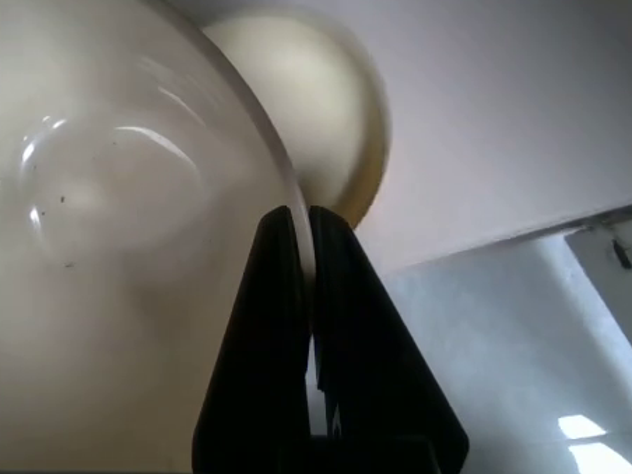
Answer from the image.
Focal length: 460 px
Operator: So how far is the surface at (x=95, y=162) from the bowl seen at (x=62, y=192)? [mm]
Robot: 18 millimeters
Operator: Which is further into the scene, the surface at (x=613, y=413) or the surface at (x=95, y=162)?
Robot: the surface at (x=613, y=413)
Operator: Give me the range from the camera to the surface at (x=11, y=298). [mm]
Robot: 165 millimeters
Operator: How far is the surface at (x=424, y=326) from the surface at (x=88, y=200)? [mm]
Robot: 540 millimeters
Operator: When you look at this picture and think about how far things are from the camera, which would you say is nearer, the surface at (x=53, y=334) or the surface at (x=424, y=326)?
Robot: the surface at (x=53, y=334)
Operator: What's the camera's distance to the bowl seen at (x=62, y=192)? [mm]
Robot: 169 millimeters
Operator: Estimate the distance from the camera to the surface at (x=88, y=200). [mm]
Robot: 170 millimeters
